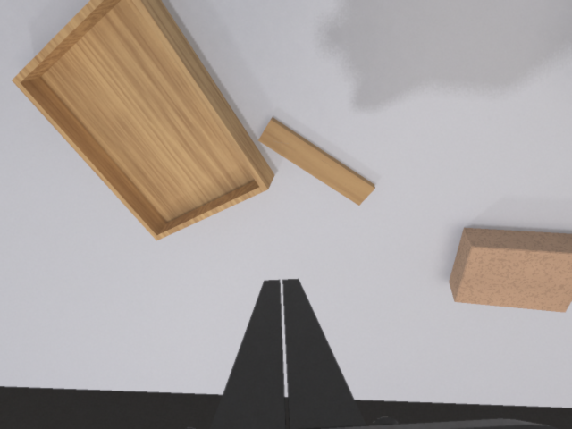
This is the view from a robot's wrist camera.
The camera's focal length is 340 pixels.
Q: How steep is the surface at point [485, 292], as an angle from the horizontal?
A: 0 deg.
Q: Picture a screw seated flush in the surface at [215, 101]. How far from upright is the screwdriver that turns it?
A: 90 deg.
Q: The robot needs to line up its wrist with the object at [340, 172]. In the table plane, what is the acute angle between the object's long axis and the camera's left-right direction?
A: 31 deg.
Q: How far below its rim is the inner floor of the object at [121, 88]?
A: 0.8 in.
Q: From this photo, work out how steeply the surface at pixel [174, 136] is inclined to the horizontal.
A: 0 deg.
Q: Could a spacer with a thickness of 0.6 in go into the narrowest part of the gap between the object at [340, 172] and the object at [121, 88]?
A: No.
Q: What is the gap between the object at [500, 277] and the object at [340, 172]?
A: 3.2 in.
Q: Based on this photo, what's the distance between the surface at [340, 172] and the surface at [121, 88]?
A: 7.1 in.
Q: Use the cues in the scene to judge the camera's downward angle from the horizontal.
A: 55 deg.
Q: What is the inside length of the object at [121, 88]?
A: 6.0 in.
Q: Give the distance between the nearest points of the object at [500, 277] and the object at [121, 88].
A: 6.3 in.
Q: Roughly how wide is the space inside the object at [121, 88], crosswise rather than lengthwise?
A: 4.6 in.
